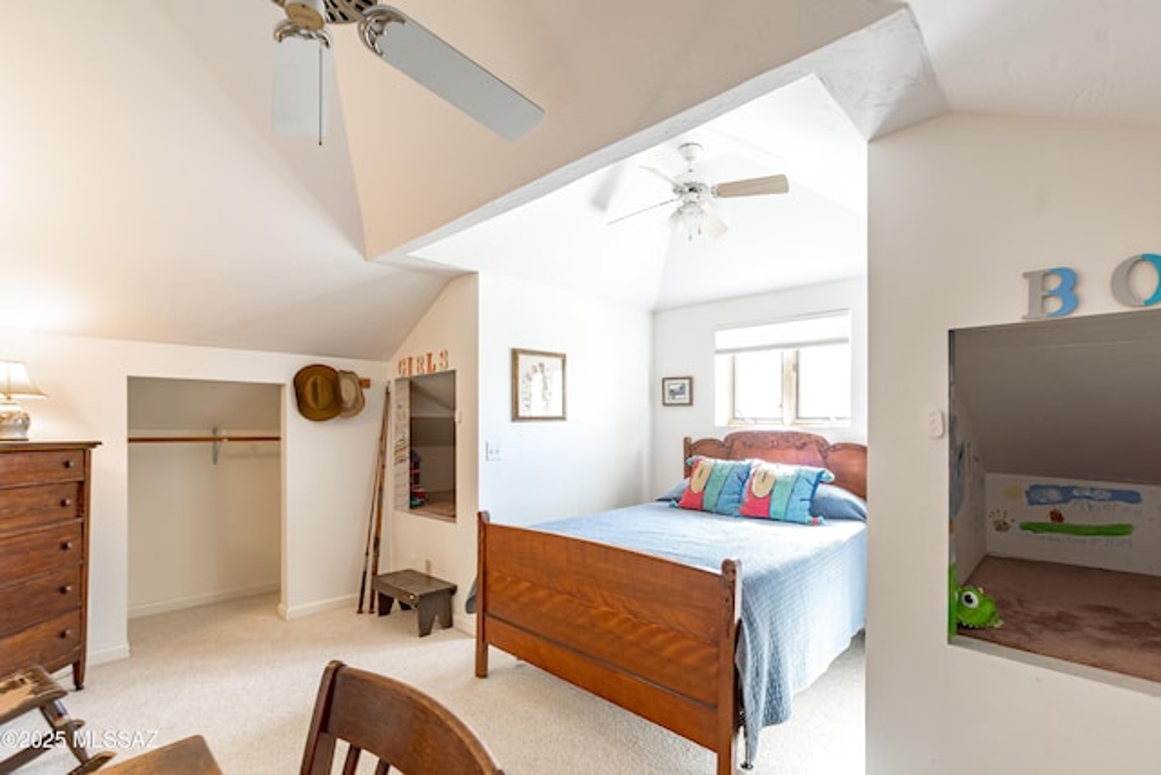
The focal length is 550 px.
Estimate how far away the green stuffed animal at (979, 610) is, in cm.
153.9
